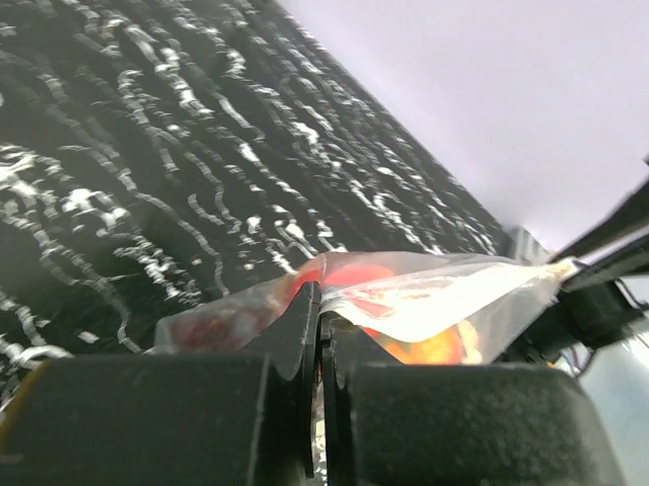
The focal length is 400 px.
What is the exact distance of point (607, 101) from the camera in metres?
0.647

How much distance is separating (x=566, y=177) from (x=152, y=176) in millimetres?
715

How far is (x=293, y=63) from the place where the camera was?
64.1 cm

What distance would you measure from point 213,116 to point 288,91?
167mm

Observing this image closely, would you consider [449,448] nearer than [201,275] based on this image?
Yes

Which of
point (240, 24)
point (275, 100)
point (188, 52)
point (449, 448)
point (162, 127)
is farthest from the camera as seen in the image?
point (240, 24)

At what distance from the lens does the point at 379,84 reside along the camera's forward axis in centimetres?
77.9

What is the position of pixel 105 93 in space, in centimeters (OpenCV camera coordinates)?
(-21.6, -15.0, 38.4)

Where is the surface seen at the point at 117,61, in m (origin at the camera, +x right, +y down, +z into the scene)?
(-0.223, -0.198, 0.418)

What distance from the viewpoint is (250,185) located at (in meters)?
0.427

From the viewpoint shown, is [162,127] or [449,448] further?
[162,127]

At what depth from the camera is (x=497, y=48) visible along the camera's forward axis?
26.82 inches

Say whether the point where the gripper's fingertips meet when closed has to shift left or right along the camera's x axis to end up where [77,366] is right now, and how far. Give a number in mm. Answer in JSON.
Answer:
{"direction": "left", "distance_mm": 21}

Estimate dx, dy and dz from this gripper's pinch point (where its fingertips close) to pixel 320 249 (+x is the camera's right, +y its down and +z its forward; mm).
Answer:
(-4, -16, 284)

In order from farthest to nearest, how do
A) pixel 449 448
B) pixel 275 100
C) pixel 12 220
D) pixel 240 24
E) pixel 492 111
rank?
pixel 492 111, pixel 240 24, pixel 275 100, pixel 12 220, pixel 449 448

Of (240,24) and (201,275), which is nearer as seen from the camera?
(201,275)

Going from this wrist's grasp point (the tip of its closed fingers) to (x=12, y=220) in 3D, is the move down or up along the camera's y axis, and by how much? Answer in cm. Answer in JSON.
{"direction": "up", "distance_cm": 3.8}

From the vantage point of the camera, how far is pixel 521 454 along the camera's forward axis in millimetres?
30

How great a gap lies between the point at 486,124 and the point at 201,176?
580mm

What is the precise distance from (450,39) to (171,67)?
502 mm

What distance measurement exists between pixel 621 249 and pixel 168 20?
22.00 inches

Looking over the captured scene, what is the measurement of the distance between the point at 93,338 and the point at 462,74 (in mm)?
725

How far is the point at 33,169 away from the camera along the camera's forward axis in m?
0.302

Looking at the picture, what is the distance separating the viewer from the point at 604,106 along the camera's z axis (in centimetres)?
65.2

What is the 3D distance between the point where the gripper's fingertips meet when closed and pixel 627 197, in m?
0.177

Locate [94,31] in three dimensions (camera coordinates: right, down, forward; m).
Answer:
(-0.251, -0.233, 0.424)

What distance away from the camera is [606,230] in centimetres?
21.2
